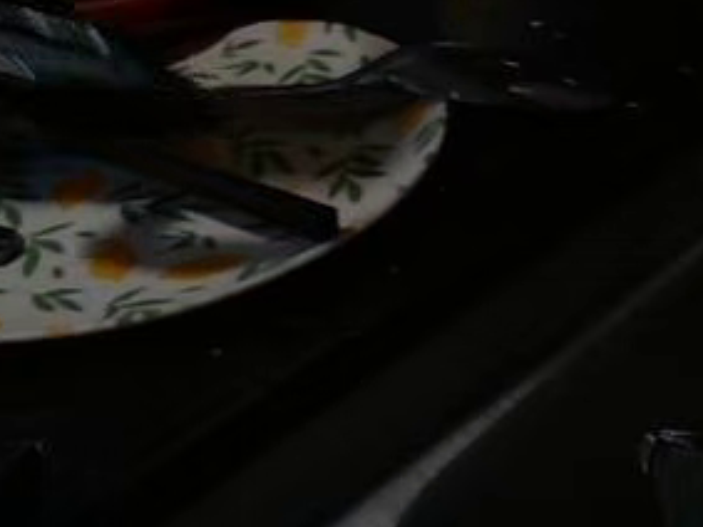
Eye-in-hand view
<question>Is point column 152, row 26 located more distant from the camera compared to point column 40, row 441? Return a boolean.</question>
<answer>true</answer>
<question>please estimate depth for point column 274, row 441
In centimetres, please. Number only.</question>
<answer>20.5</answer>
<question>How far off is point column 152, row 26 from point column 127, row 257 (centimetres)? Number only.</question>
<answer>15.0</answer>
<question>I need the actual distance from point column 363, row 500 to point column 274, row 441, not the on-screen one. In centimetres, please. Number only.</question>
<answer>2.5</answer>
<question>If I drew a straight line from point column 40, row 441 to point column 503, row 426, how long would it be (centimetres)? Number only.</question>
<answer>10.6</answer>
<question>Which object lies further away from the lens, point column 473, row 38 or point column 127, row 257?</question>
<answer>point column 473, row 38</answer>
<question>Is the separation between point column 503, row 426 and the camera under 17 centimeters? Return a boolean.</question>
<answer>false</answer>
<question>Can you tell how far point column 363, row 500 is from the camera (centimetres)? Number only.</question>
<answer>21.4</answer>
